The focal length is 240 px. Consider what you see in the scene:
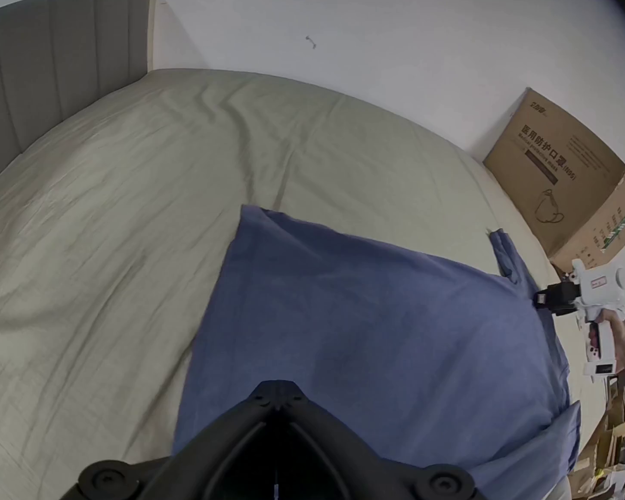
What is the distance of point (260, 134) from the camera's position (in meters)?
0.377

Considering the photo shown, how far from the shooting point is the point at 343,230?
276mm

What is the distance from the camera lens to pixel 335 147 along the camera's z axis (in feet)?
1.377

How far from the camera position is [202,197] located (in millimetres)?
243

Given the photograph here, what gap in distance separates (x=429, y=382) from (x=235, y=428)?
19.5cm

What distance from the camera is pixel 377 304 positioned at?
0.220m

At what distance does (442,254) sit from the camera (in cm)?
31.8

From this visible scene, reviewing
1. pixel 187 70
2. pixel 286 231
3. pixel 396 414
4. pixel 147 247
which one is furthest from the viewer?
pixel 187 70

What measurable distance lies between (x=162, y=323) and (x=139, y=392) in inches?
2.15

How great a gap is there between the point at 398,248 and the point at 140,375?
0.288m

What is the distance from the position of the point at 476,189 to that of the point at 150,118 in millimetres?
799

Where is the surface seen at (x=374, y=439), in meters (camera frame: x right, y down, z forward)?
(0.052, 0.138, 0.141)

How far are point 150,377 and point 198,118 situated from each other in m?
0.419

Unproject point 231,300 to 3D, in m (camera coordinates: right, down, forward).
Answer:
(-0.063, 0.039, 0.180)

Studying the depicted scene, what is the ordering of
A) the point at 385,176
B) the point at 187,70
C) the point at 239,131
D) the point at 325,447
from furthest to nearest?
1. the point at 187,70
2. the point at 385,176
3. the point at 239,131
4. the point at 325,447

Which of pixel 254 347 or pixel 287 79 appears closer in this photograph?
pixel 254 347

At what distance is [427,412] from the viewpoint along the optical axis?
0.555ft

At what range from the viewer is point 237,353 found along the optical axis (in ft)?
0.510

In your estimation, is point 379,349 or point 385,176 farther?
point 385,176

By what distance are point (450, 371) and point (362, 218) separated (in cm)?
20.3

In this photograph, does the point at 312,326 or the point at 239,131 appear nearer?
the point at 312,326

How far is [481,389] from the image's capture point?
0.201 m

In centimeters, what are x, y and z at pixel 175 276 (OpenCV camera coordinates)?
(-11.1, 2.0, 17.7)
